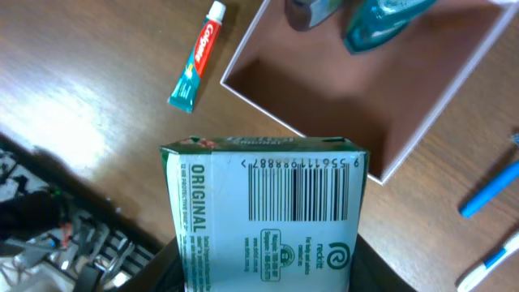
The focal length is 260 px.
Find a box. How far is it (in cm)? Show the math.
Pixel: (265, 191)
Edges: (173, 214), (358, 214)
Span in pixels = 358 − 173 = 185 px
True span ≈ 4.7 cm
Distance = focal length × true span ÷ span in pixels = 260 × 4.7 ÷ 185 = 6.6 cm
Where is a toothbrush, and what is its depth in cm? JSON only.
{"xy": [473, 279], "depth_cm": 34.0}
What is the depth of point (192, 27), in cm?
35.8
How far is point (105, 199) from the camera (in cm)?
41.5
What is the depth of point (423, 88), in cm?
30.5
